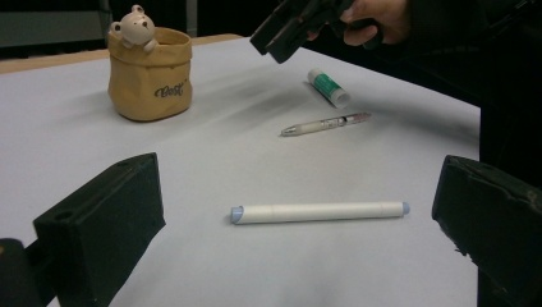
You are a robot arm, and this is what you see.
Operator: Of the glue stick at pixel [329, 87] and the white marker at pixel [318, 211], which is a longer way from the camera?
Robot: The glue stick.
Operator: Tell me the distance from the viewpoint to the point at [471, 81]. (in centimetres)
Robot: About 35.2 centimeters.
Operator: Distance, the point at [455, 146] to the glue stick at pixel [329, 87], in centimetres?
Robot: About 18.5 centimeters.
